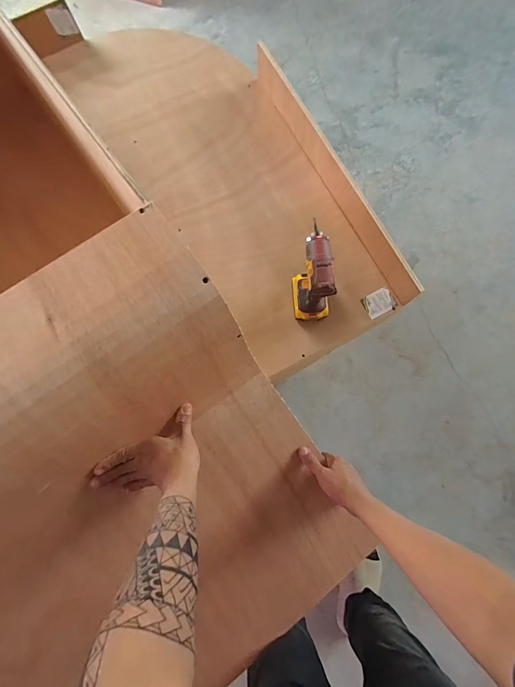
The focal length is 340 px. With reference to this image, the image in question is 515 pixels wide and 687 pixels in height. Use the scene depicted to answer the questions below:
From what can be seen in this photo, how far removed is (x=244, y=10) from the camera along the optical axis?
1515 mm

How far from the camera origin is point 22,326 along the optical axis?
1.400ft

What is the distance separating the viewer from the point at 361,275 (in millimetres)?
879

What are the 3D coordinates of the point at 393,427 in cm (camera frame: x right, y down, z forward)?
(48.0, 29.8, 118.7)

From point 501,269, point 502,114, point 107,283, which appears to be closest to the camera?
point 107,283

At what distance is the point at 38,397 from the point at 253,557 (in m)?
0.476

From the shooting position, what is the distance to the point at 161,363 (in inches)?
18.94

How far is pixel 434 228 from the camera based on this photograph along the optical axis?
129.5 cm

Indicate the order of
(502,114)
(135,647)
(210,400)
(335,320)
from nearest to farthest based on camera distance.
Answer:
(135,647) < (210,400) < (335,320) < (502,114)

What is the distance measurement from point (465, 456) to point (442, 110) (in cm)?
138.2

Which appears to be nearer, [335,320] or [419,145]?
[335,320]

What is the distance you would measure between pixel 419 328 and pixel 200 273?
40.26 inches

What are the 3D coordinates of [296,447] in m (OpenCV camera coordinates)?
(0.076, 0.199, 0.644)

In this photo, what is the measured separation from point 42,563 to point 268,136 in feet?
3.599

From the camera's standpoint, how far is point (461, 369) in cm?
121.9

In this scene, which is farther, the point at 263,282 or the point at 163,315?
the point at 263,282

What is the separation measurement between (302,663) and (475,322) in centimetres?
119.6

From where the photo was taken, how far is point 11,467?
17.11 inches

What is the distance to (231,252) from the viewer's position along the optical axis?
907 mm

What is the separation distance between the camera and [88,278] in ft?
1.453

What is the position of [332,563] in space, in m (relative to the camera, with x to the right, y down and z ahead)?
(0.143, 0.416, 0.635)

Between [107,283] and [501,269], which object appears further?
[501,269]

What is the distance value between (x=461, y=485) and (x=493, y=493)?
0.105 metres
